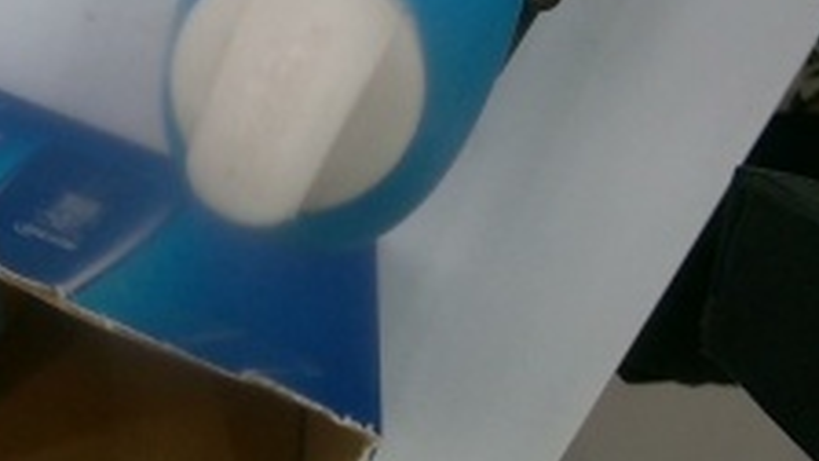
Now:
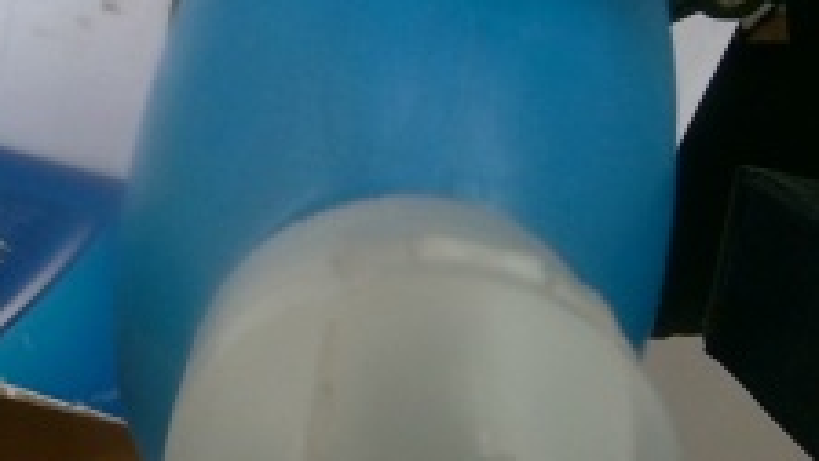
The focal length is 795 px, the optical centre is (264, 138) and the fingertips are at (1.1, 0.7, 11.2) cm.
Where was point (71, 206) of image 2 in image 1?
[157, 185]
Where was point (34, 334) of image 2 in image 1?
[129, 282]
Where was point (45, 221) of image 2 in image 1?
[135, 194]
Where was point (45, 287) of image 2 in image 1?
[138, 245]
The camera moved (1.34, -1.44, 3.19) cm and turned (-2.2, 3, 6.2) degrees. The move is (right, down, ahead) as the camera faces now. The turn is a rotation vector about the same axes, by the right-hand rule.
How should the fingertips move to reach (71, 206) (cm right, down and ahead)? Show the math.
Match in image 1: (157, 185)
Lens distortion: small
With the camera's turn undone = (157, 185) rotated by (2.2, -3, -6.2) degrees = (119, 168)
Disparity in x = 119 - 71 = 48 px
Pixels from centre = 119 - 264 = -145 px
Depth = (focal length * move right - pixels from centre * move ahead) / disparity = (795 * 1.34 - (-145) * 3.19) / 48 = (1065.3 - (-462.55)) / 48 = 1527.85 / 48 = 31.8 cm
Right of the camera = (x - centre x) * depth / focal length = (71 - 264) * 31.8 / 795 = -7.7 cm
Down from the camera = (y - centre y) * depth / focal length = (206 - 138) * 31.8 / 795 = 2.7 cm
Offset = (right, down, depth) - fingertips = (-7.7, 2.7, 31.8) - (1.1, 0.7, 11.2) = (-8.8, 2.0, 20.6) cm
Between the fingers? no
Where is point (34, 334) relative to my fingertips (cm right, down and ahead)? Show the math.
Match in image 1: (129, 282)
Lens distortion: small
With the camera's turn undone = (129, 282) rotated by (2.2, -3, -6.2) degrees = (102, 268)
Disparity in x = 102 - 34 = 68 px
Pixels from centre = 102 - 264 = -162 px
Depth = (focal length * move right - pixels from centre * move ahead) / disparity = (795 * 1.34 - (-162) * 3.19) / 68 = (1065.3 - (-516.78)) / 68 = 1582.08 / 68 = 23.3 cm
Right of the camera = (x - centre x) * depth / focal length = (34 - 264) * 23.3 / 795 = -6.7 cm
Down from the camera = (y - centre y) * depth / focal length = (334 - 138) * 23.3 / 795 = 5.7 cm
Offset = (right, down, depth) - fingertips = (-6.7, 5.7, 23.3) - (1.1, 0.7, 11.2) = (-7.8, 5.0, 12.1) cm
Between the fingers? no
